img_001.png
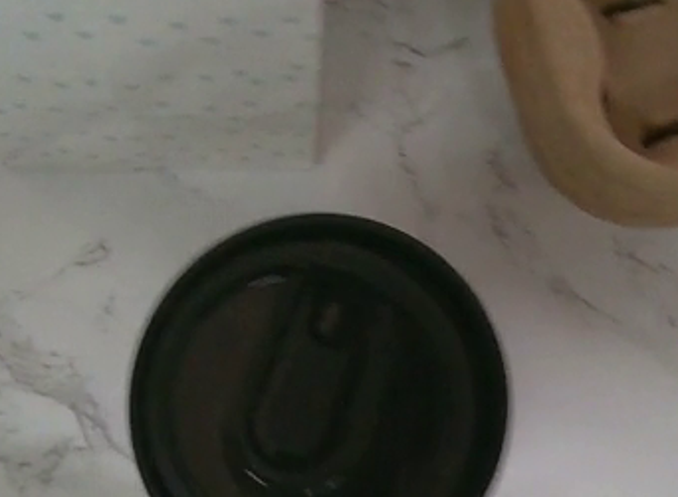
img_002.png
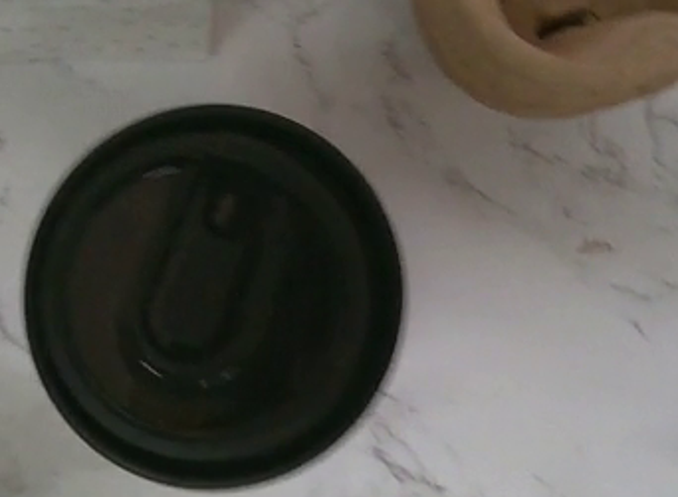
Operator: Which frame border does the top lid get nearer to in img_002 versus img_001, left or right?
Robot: Left
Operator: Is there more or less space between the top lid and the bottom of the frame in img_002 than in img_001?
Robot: More
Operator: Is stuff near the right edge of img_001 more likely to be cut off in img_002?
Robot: No
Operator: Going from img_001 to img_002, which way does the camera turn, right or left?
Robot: Right
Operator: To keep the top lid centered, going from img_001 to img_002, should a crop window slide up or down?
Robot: Up
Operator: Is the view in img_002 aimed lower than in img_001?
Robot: Yes
